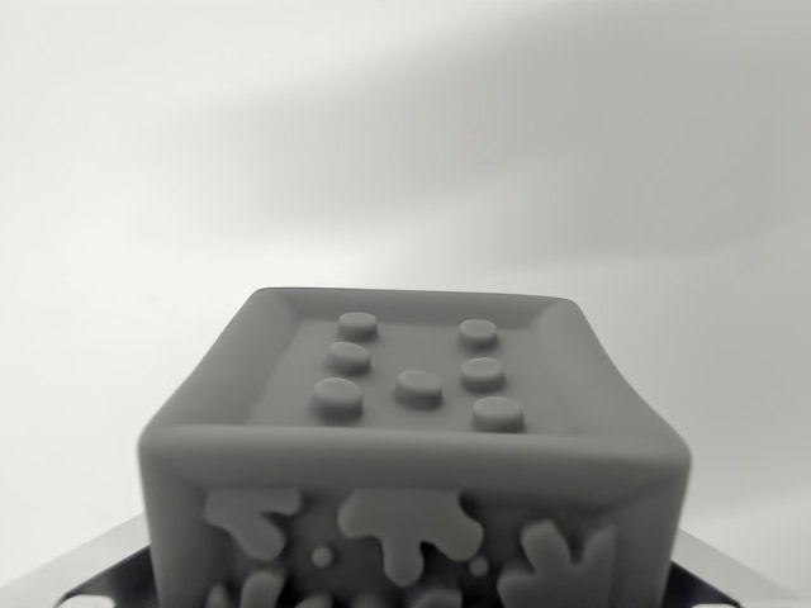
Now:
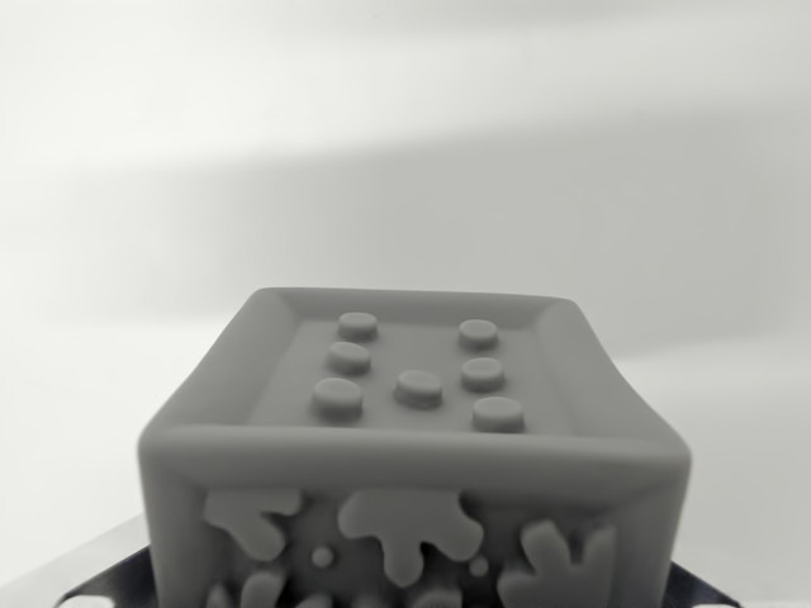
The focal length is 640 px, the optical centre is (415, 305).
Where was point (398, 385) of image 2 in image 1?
moved
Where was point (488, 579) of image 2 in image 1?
on the gripper
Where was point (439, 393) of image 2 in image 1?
moved
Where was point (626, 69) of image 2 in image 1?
[43, 246]
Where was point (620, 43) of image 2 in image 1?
[31, 230]
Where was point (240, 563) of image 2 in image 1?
on the gripper
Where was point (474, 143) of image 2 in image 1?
out of view
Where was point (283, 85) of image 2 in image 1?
out of view
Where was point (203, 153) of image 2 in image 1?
out of view
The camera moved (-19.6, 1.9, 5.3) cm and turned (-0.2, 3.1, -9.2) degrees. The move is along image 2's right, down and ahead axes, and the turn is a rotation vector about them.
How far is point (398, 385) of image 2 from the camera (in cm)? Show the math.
Match in image 1: it moved, so can't triangulate
Depth by eye ≈ 8.0 cm
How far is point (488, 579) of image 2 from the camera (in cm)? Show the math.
Match in image 1: it moves with the camera, so can't triangulate
Depth by eye ≈ 7.5 cm
